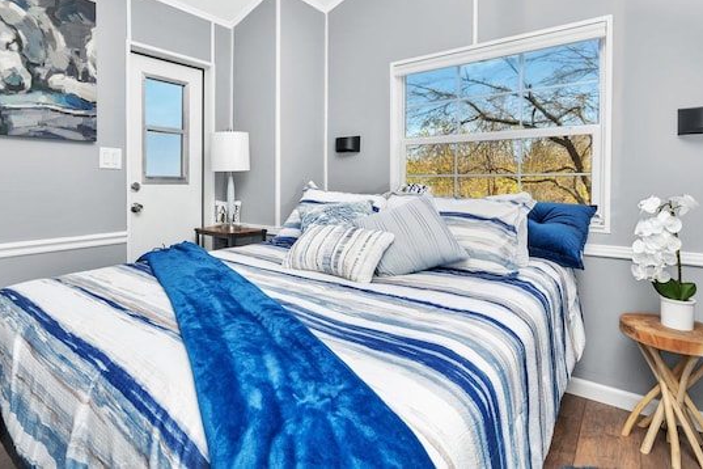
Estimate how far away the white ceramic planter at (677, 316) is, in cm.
168.7
